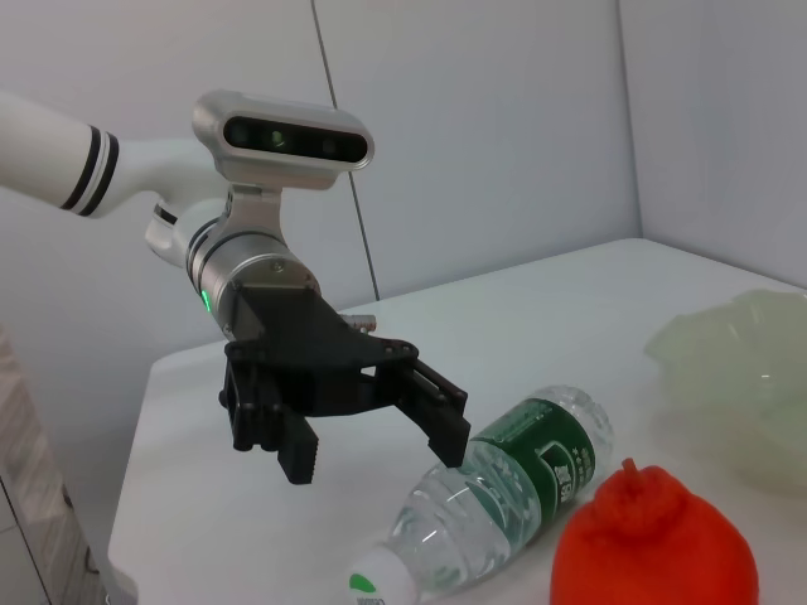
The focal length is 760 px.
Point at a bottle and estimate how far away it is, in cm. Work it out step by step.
Pixel: (505, 485)
Edge pixels: (437, 464), (520, 551)
Span in pixels = √((520 - 437)² + (551 - 464)²) = 120 px
Physical span ≈ 6.0 cm
Distance = focal length × physical span / span in pixels = 760 × 6.0 / 120 = 38.0 cm
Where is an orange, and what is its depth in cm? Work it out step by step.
Pixel: (656, 542)
Edge pixels: (564, 531), (738, 531)
Span in pixels = 738 - 564 = 174 px
Physical span ≈ 7.3 cm
Distance = focal length × physical span / span in pixels = 760 × 7.3 / 174 = 31.9 cm
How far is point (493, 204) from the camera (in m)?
0.938
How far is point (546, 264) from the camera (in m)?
0.932
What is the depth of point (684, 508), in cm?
32.2
